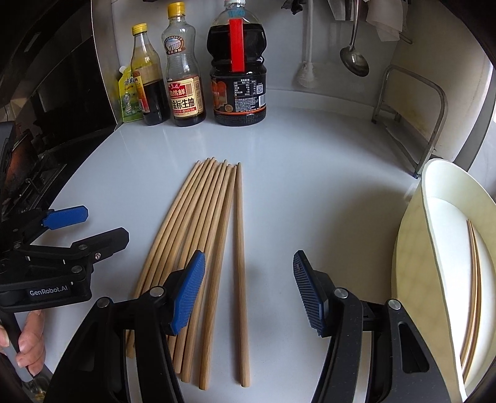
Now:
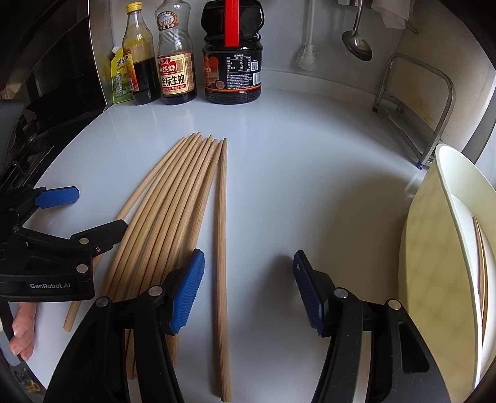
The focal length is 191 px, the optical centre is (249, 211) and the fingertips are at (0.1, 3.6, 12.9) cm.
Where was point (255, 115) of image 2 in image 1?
[263, 135]
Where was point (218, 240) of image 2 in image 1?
[239, 257]
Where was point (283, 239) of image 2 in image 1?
[292, 250]
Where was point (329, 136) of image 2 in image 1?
[331, 154]
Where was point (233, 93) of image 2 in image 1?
[241, 116]
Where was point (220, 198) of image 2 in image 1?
[238, 221]
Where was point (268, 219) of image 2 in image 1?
[279, 234]
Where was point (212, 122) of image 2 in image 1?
[224, 144]
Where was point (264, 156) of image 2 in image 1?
[273, 177]
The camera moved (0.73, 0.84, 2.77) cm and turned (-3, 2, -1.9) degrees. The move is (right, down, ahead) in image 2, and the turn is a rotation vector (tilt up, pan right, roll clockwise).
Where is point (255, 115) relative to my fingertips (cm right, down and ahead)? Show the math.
Same point in image 1: (263, 135)
Lens distortion: too large to triangulate
Depth ≈ 25.9 cm
Right of the camera ≈ 1.0 cm
Down from the camera ≈ -14.3 cm
From the fingertips = (right, down, depth) - fingertips = (1.0, -14.3, 25.9) - (0.1, 3.6, 12.9) = (0.9, -17.9, 13.0) cm
Between the fingers? no
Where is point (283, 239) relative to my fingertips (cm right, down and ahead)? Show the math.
Same point in image 1: (292, 250)
Lens distortion: small
Corrected for the turn = (292, 250) rotated by (3, -2, 1.9) degrees = (284, 241)
Disparity in y = 241 - 239 = 2 px, too small to triangulate
Depth ≈ 13.8 cm
Right of the camera ≈ 2.6 cm
Down from the camera ≈ 2.1 cm
From the fingertips = (right, down, depth) - fingertips = (2.6, 2.1, 13.8) - (0.1, 3.6, 12.9) = (2.5, -1.5, 0.9) cm
Between the fingers? maybe
